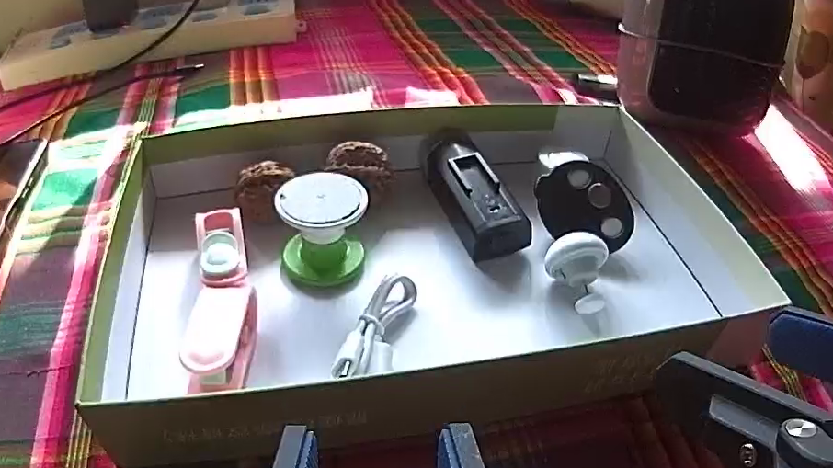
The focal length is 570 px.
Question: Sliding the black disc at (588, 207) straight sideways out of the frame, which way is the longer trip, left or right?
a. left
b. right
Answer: a. left

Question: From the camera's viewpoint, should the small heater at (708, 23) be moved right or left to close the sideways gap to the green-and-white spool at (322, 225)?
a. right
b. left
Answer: b. left

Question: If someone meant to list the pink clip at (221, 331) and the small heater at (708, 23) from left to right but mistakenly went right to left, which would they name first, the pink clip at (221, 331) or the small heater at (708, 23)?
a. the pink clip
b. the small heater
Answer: b. the small heater

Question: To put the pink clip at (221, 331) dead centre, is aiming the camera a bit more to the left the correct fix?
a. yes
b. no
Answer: a. yes

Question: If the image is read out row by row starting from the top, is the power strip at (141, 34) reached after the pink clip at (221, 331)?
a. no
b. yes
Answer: a. no

